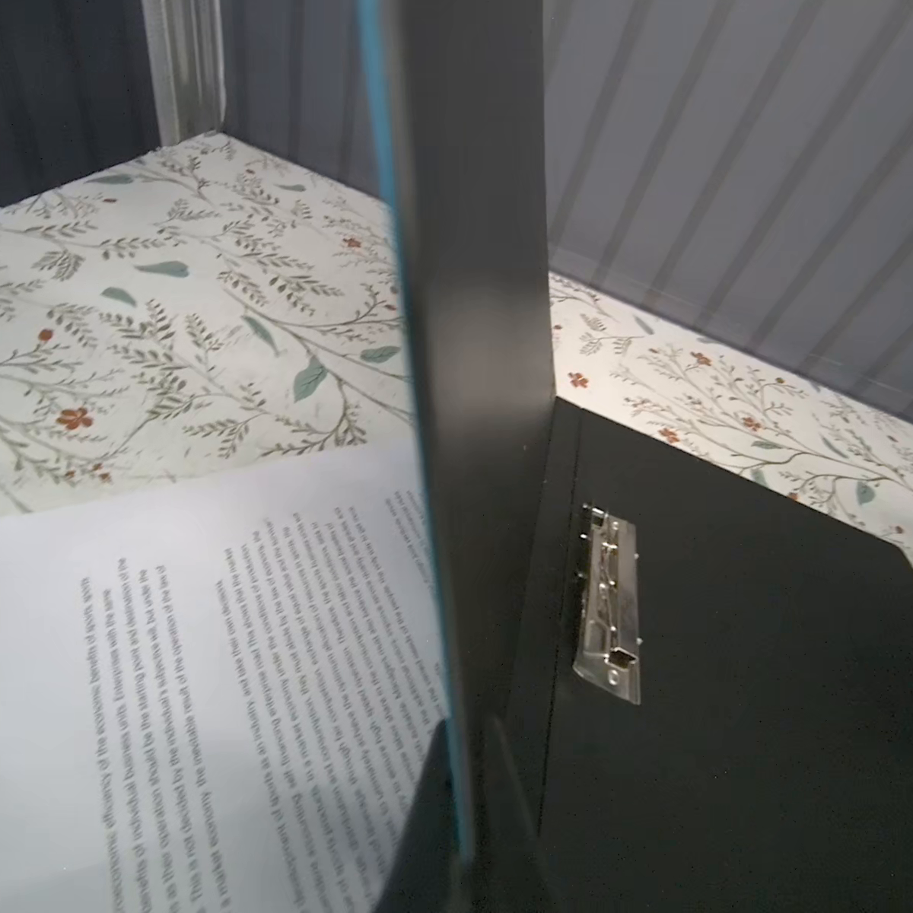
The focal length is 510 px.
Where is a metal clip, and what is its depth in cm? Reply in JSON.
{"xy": [608, 654], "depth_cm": 21.7}
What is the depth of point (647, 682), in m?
0.220
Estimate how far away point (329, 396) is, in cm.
30.1
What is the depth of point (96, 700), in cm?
17.5
